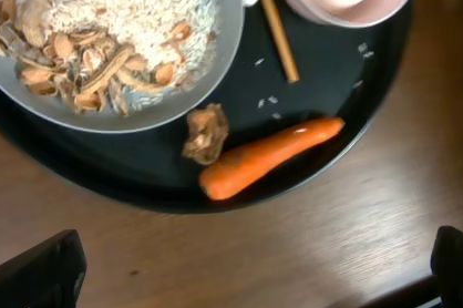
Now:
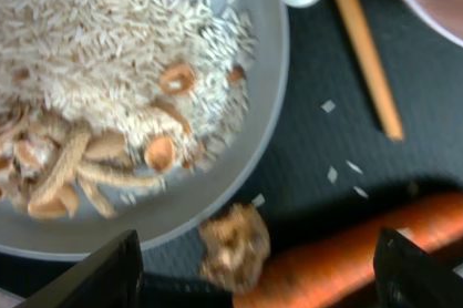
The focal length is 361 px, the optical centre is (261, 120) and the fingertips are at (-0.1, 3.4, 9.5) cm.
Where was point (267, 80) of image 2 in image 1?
[228, 41]
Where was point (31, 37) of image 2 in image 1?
out of view
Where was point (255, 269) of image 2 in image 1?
[217, 149]
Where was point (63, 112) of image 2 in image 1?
[117, 37]
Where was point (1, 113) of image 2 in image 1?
[84, 29]
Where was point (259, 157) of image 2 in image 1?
[222, 82]
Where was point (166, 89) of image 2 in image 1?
[174, 37]
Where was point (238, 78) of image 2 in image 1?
[212, 38]
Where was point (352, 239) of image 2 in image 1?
[275, 137]
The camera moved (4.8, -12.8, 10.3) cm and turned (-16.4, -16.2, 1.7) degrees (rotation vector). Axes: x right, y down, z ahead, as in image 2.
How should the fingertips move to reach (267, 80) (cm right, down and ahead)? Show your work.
In image 1: (228, 41)
Lens distortion: small
With the camera's turn undone = (228, 41) rotated by (16.4, 16.2, -1.7) degrees = (330, -81)
Parallax in y = -81 - 80 = -161 px
Pixels from centre = -81 - 120 = -201 px
Depth = (focal length * move down - pixels from centre * move ahead) / parallax = (361 * (-12.8) - (-201) * 10.3) / (-161) = (-4620.8 - (-2070.3)) / (-161) = -2550.5 / (-161) = 15.8 cm
Right of the camera = (x - centre x) * depth / focal length = (267 - 261) * 15.8 / 361 = 0.3 cm
Down from the camera = (y - centre y) * depth / focal length = (80 - 120) * 15.8 / 361 = -1.8 cm
From the fingertips = (right, down, depth) - fingertips = (0.3, -1.8, 15.8) - (-0.1, 3.4, 9.5) = (0.4, -5.2, 6.3) cm
Would closing now pinch that exact spot? no
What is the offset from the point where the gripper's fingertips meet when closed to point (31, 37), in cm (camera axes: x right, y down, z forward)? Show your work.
In image 1: out of view, so can't triangulate
Estimated depth ≈ 13.7 cm
Right of the camera = (x - centre x) * depth / focal length = (31 - 261) * 13.7 / 361 = -8.7 cm
Down from the camera = (y - centre y) * depth / focal length = (37 - 120) * 13.7 / 361 = -3.1 cm
From the fingertips = (right, down, depth) - fingertips = (-8.7, -3.1, 13.7) - (-0.1, 3.4, 9.5) = (-8.6, -6.5, 4.2) cm
Would closing now pinch that exact spot? no
